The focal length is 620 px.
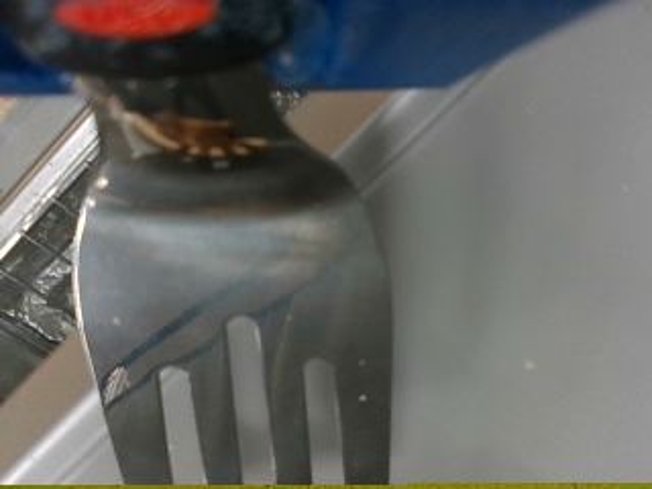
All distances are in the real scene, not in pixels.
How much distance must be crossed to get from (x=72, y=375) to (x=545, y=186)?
11.0cm

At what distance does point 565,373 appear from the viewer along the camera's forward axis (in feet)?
0.523

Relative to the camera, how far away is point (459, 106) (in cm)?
12.3

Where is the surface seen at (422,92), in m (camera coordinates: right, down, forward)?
(0.017, -0.029, 0.121)

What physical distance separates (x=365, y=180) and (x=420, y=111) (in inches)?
0.68

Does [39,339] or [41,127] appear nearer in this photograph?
[41,127]

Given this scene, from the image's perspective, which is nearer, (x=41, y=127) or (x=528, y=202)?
(x=528, y=202)

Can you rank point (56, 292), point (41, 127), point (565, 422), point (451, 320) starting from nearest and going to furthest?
point (451, 320) < point (565, 422) < point (41, 127) < point (56, 292)

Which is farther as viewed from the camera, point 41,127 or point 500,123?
point 41,127

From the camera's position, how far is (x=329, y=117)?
0.403ft

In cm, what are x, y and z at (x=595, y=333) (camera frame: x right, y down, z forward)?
(6.4, 2.3, 15.5)

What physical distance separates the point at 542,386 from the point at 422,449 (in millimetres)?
35

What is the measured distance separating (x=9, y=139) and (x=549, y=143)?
23.2 cm

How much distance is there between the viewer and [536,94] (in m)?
0.125

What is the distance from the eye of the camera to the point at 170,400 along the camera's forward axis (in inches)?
5.44

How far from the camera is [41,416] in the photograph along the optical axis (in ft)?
0.457

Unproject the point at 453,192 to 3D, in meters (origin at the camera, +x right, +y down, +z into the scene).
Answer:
(0.025, -0.010, 0.131)

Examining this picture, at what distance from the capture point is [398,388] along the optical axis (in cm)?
15.1

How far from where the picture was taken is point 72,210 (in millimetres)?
275

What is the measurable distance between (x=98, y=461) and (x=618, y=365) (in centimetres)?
12.9

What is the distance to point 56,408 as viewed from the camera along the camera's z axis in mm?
139

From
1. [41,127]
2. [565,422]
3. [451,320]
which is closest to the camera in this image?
[451,320]
